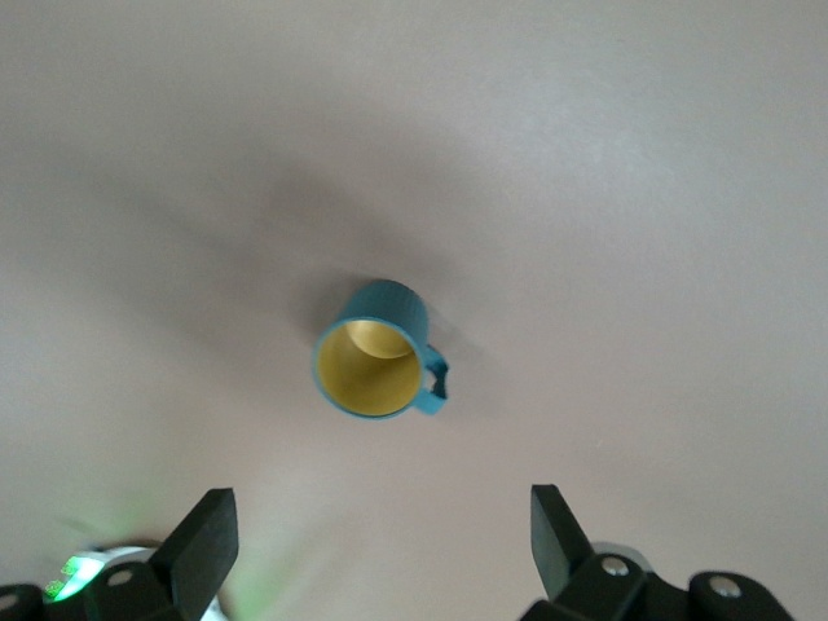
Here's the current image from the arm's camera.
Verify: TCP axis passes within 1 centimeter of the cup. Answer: no
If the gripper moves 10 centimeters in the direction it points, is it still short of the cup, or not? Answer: yes
